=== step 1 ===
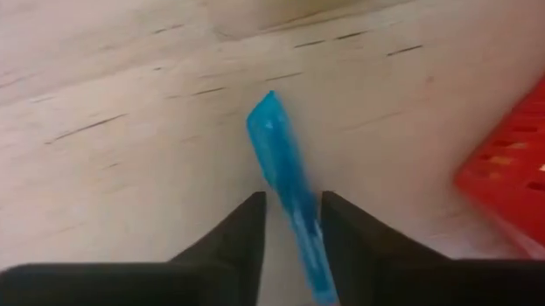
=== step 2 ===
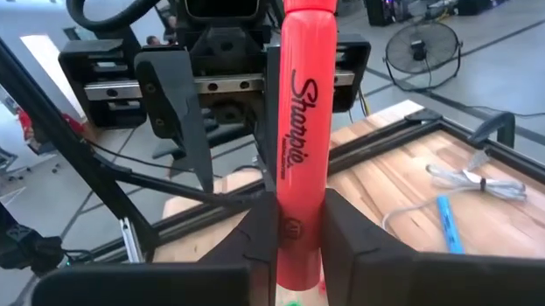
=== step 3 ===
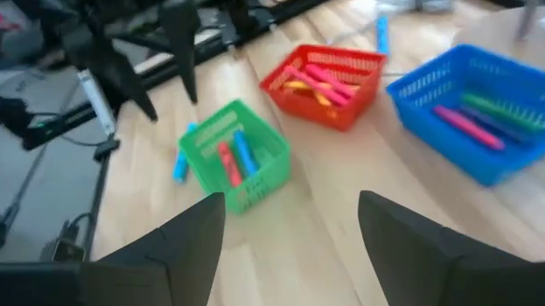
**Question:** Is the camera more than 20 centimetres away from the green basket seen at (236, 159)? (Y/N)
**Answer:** Y

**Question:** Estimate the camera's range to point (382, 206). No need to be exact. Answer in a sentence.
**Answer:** From the lens, point (382, 206) is about 9 centimetres away.

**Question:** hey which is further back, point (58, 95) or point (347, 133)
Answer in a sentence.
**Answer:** When point (58, 95) and point (347, 133) are compared by camera distance, the farther is point (58, 95).

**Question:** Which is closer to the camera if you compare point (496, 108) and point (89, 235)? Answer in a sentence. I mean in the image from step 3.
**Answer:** Checking point (496, 108) against point (89, 235), the one with less depth is point (496, 108).

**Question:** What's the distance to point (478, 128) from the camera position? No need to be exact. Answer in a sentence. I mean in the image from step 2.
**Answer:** The camera is separated from point (478, 128) by 57 centimetres.

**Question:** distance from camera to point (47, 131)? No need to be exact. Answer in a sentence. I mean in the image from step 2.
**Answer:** The distance between the lens and point (47, 131) is 50 centimetres.

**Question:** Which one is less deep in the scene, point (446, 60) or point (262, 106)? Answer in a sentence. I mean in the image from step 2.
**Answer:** Of point (262, 106) and point (446, 60), the one nearer the lens is point (262, 106).

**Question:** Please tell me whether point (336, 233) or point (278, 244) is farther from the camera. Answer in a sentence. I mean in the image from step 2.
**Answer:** Out of point (336, 233) and point (278, 244), the one further from the camera is point (278, 244).

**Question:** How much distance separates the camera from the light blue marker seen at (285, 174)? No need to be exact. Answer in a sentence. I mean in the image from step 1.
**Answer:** The light blue marker seen at (285, 174) appears at a camera distance of 10 centimetres.

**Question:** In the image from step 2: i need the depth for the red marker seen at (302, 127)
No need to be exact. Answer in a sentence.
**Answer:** From where the picture was taken, the red marker seen at (302, 127) is about 9 centimetres away.

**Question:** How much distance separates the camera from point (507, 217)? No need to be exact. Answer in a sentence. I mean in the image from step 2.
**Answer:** The scene depth at point (507, 217) is 43 centimetres.

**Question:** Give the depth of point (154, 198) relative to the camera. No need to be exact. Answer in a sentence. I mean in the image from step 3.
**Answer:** The camera sees point (154, 198) at a depth of 44 centimetres.

